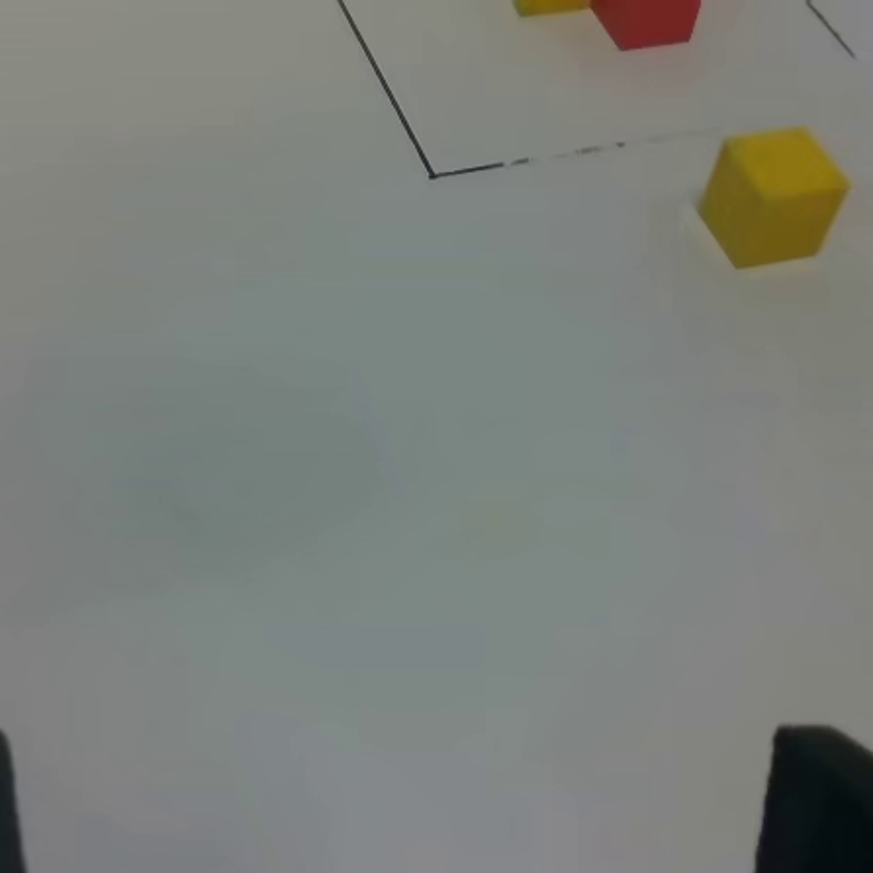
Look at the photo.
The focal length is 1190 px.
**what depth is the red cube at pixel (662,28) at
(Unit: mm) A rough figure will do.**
Approx. 609 mm

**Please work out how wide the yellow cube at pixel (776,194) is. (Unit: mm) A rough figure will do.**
Approx. 63 mm

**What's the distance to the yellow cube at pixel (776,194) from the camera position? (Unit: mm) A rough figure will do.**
Approx. 490 mm

